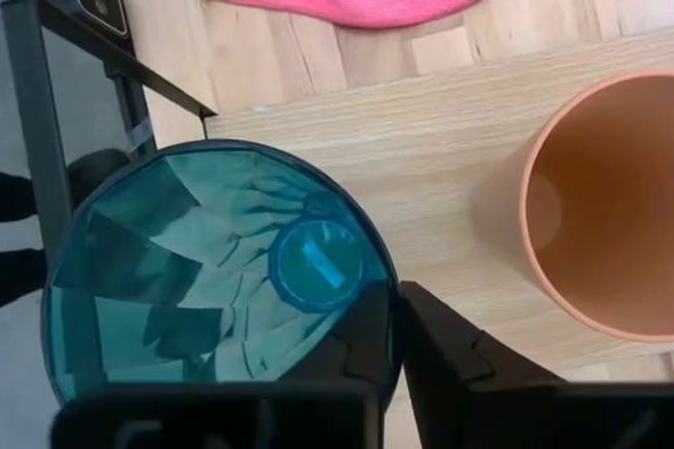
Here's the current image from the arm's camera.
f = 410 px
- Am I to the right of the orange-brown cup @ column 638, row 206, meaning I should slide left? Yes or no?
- no
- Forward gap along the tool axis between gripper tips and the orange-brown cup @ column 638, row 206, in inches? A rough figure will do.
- 3 inches
